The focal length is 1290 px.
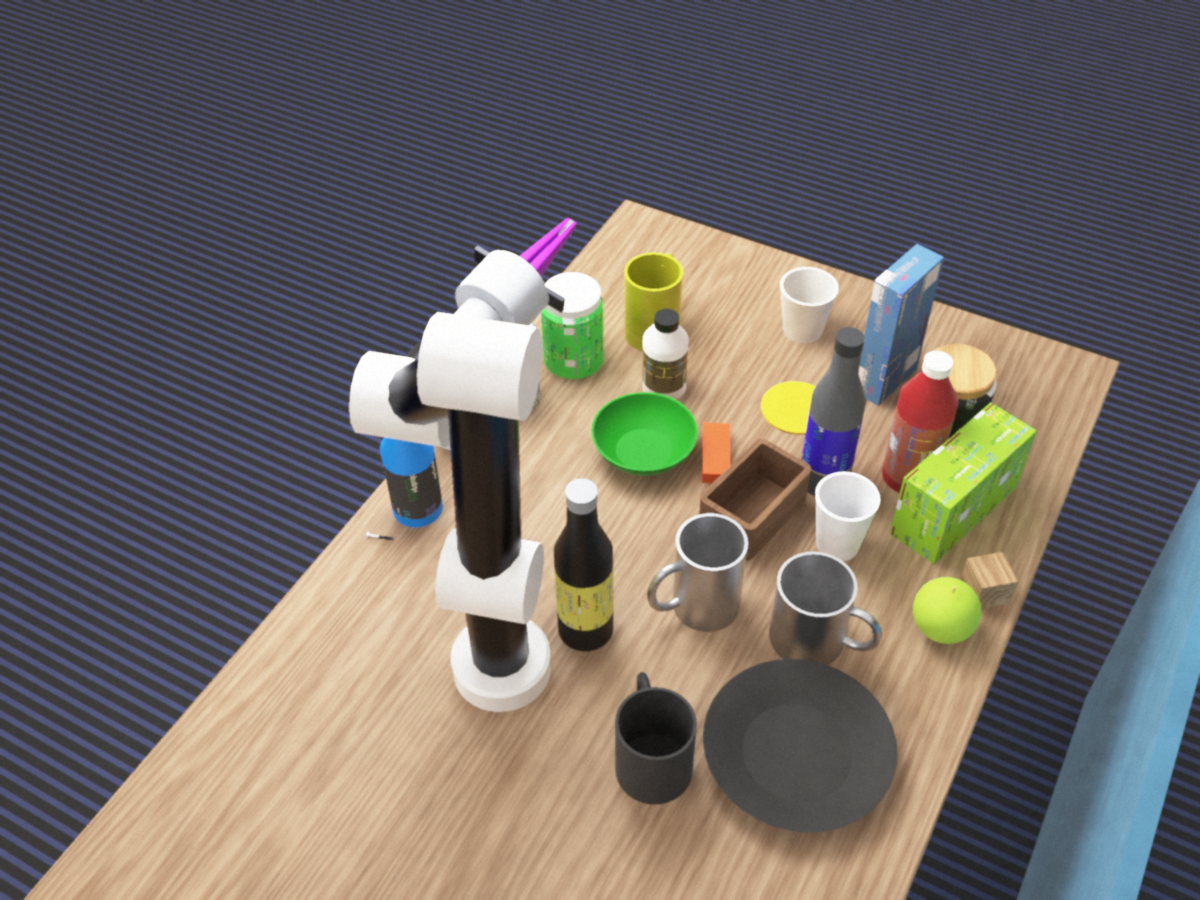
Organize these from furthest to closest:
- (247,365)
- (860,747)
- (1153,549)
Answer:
(247,365), (1153,549), (860,747)

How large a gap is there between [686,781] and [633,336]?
2.060ft

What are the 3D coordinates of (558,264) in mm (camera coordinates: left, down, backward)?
(94, -419, -2917)

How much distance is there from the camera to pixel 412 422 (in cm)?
117.0

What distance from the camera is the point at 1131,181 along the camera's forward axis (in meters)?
3.100

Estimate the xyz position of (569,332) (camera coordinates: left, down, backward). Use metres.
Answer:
(0.037, -0.144, -1.579)

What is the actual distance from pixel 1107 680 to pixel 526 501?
95.6 centimetres

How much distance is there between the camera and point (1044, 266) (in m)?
2.896

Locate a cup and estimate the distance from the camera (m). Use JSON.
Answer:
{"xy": [848, 504], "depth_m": 1.451}

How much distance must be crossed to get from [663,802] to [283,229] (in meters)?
2.110

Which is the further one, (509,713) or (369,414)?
(509,713)

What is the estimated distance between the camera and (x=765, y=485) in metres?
1.522

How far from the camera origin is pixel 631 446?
1564mm

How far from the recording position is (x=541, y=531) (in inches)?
58.39

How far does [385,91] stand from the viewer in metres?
3.388

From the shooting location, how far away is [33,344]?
2.759m

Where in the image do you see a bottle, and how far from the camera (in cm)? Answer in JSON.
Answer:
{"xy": [836, 411], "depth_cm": 140.6}

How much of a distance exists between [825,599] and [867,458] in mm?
236
